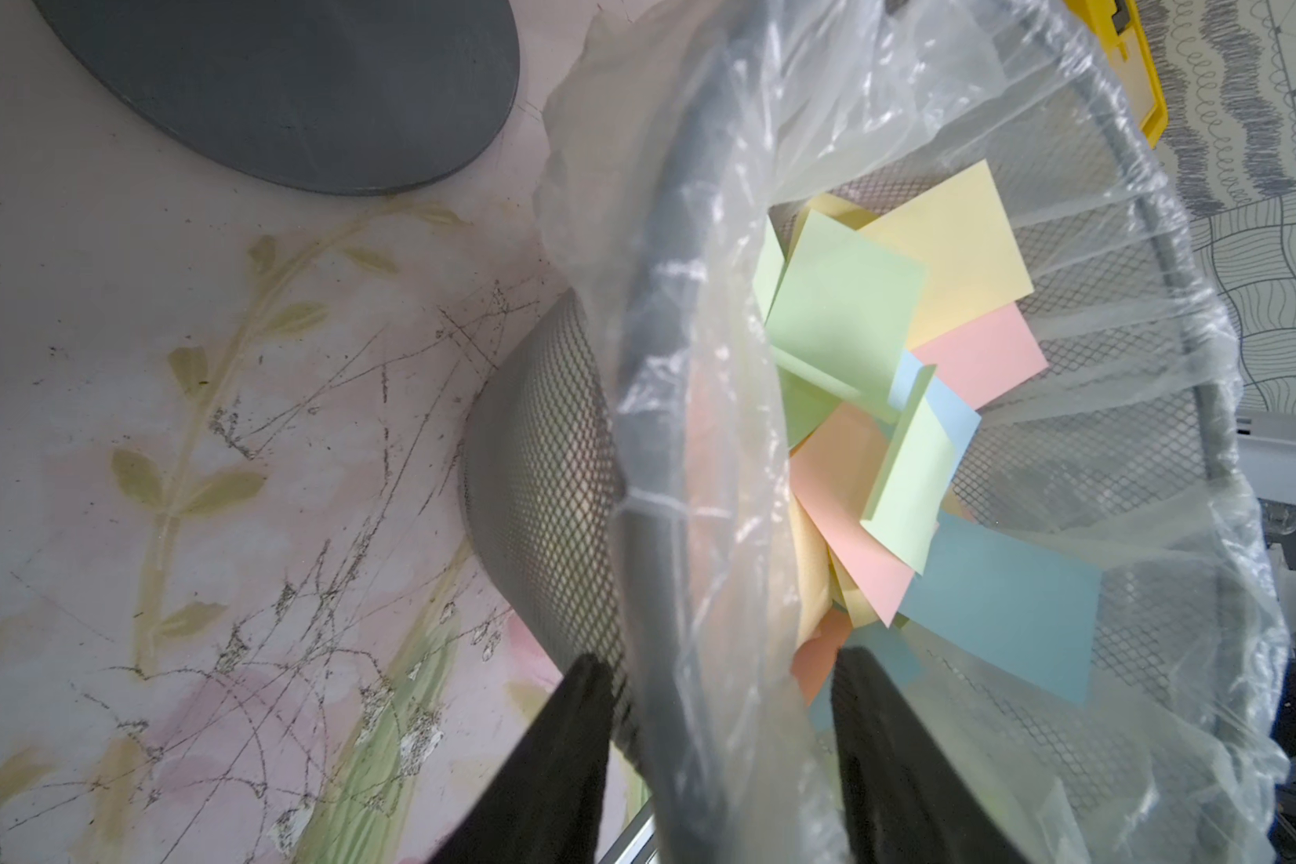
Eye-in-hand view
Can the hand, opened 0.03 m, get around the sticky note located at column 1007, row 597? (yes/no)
No.
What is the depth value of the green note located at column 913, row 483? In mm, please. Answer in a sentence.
From where the picture was taken, the green note located at column 913, row 483 is about 177 mm away.
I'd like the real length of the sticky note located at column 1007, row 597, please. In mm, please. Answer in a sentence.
Based on the photo, the length of the sticky note located at column 1007, row 597 is estimated at 65 mm.
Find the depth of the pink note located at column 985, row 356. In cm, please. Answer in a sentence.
The range from the camera to the pink note located at column 985, row 356 is 21.2 cm.
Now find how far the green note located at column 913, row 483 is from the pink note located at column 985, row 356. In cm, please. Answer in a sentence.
The Euclidean distance from the pink note located at column 985, row 356 to the green note located at column 913, row 483 measures 6.8 cm.
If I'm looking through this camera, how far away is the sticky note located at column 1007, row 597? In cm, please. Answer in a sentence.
The camera sees the sticky note located at column 1007, row 597 at a depth of 19.0 cm.
